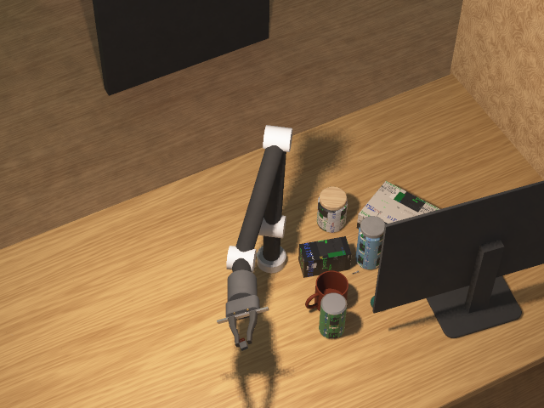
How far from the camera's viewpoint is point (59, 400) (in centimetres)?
300.2

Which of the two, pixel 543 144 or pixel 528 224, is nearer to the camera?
pixel 528 224

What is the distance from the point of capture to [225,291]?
3.210 meters

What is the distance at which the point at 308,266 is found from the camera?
126.13 inches

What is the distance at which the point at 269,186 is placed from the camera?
9.737ft

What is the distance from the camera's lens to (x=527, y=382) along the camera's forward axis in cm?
382.2

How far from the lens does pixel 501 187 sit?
3.444 meters

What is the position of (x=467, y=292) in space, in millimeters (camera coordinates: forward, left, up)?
(3206, -515, -234)

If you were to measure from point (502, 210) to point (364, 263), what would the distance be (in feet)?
1.597

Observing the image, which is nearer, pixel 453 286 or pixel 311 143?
pixel 453 286

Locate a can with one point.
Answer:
(332,315)

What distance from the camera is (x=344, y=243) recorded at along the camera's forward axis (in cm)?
322.3

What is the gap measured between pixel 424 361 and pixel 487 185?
24.42 inches

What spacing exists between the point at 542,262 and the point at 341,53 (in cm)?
178.5

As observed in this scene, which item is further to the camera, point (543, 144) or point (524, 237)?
point (543, 144)

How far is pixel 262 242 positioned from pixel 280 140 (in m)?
0.444

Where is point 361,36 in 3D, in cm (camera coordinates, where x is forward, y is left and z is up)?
(477.6, -35.2, 65.6)

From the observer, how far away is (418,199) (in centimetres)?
332.9

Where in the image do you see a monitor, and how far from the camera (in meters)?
(463, 259), 3.000 meters
